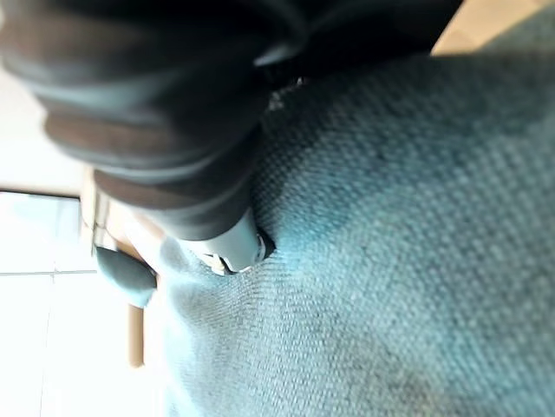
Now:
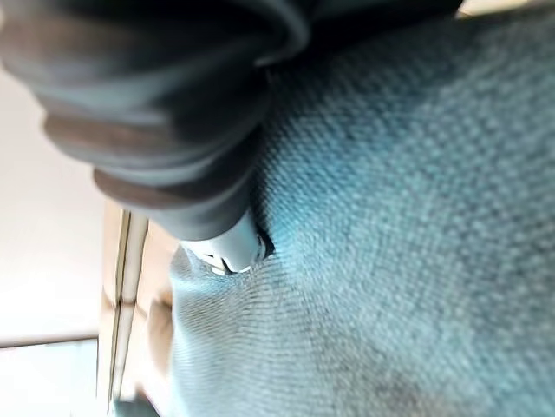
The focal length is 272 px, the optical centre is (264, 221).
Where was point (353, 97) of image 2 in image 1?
moved
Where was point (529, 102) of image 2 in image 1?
out of view
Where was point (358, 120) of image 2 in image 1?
moved
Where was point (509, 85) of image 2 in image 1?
out of view
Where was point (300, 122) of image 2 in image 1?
moved
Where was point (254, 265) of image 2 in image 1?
moved
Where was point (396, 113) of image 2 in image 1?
moved
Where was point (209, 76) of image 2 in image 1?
on the gripper
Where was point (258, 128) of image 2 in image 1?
on the gripper
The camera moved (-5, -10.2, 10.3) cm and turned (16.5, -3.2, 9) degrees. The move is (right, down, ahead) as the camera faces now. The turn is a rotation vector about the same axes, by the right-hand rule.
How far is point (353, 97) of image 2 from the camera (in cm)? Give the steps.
Match in image 1: it moved, so can't triangulate
Depth by eye ~ 6.8 cm
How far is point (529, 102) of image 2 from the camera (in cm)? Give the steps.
Match in image 1: out of view, so can't triangulate
Depth by eye ~ 5.4 cm
